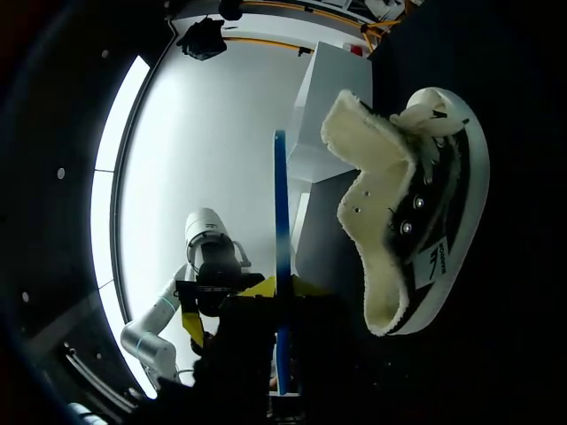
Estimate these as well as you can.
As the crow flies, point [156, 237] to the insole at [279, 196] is 1897 mm.
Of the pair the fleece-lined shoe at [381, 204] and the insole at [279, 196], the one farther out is the fleece-lined shoe.
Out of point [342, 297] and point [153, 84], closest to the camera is point [342, 297].
